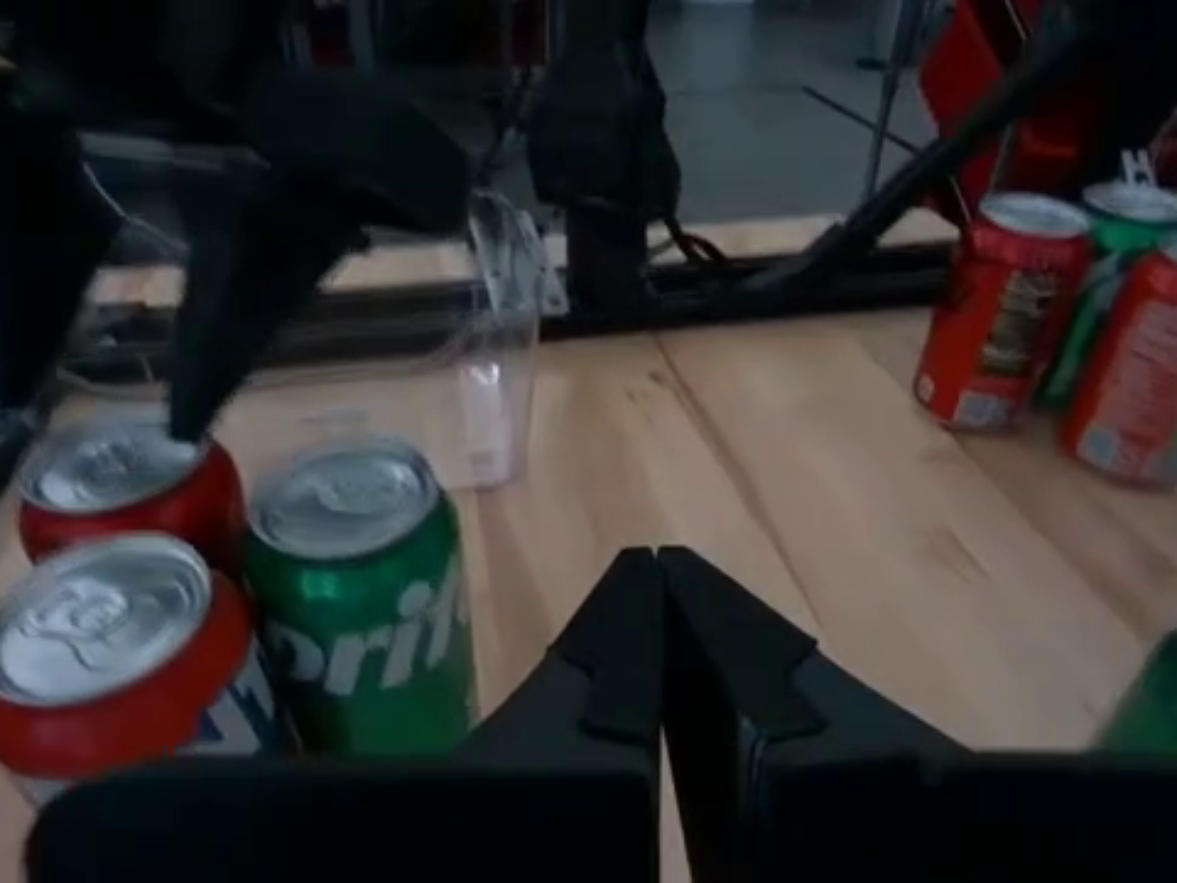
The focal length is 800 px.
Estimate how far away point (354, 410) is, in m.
0.483
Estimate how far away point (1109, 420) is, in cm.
41.5
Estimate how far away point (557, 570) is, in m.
0.377
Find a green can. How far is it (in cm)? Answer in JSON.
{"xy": [351, 543], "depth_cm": 21.5}
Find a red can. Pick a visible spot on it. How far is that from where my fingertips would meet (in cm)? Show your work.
Where the fingertips would meet: at (646, 587), depth ≈ 11.0 cm
Red can: at (999, 320), depth ≈ 42.0 cm
Ahead = object depth - fingertip depth = 42.0 - 11.0 = 31.0 cm
Right of the fingertips ≈ 21.7 cm
Down from the fingertips ≈ -8.8 cm
Total distance = sqrt(ahead^2 + right^2 + down^2) = sqrt(31.0^2 + 21.7^2 + (-8.8)^2) = 38.9 cm
